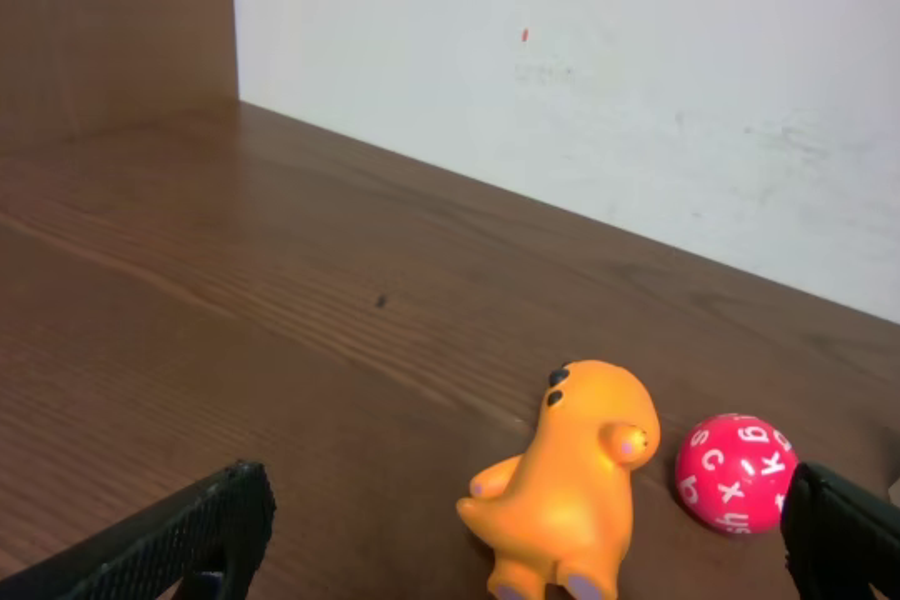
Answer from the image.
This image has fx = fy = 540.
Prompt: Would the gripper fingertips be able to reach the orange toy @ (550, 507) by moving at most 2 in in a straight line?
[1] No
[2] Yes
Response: 1

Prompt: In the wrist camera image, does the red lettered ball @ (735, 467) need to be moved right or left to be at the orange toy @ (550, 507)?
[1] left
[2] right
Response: 1

